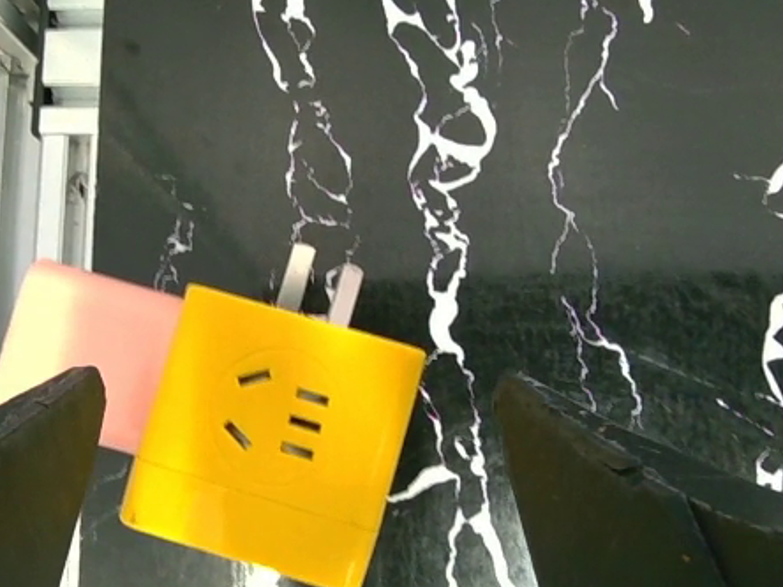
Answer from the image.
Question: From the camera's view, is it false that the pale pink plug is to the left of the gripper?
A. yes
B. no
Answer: B

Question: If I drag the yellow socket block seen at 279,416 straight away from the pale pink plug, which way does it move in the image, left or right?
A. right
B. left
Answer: A

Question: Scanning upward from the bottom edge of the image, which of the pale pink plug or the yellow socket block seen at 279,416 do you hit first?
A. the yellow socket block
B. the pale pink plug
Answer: A

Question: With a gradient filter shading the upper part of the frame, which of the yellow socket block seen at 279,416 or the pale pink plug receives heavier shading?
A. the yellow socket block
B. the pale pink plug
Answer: B

